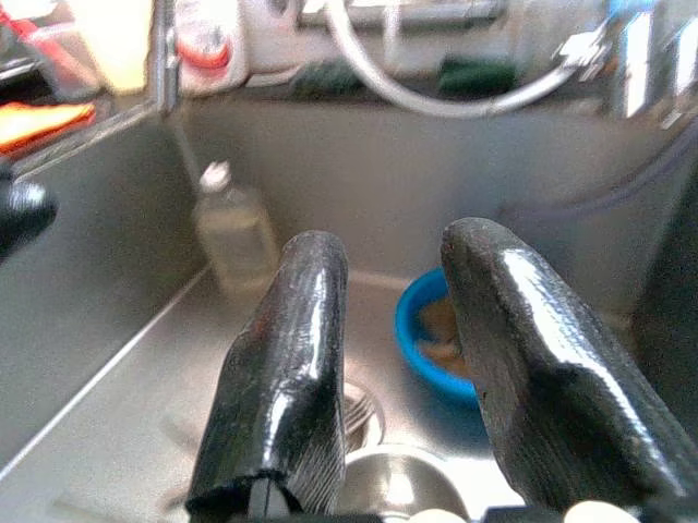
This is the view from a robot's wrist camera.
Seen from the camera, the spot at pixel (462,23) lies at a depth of 349 mm.
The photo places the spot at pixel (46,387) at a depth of 420 mm.
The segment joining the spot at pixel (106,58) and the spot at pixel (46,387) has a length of 377 mm.
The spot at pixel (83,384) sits 454 mm from the camera.
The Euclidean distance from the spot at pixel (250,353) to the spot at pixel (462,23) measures 366 mm.
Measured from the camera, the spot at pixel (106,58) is 522 mm away.
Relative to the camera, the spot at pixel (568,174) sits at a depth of 366 mm.
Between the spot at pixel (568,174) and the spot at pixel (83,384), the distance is 511 mm.
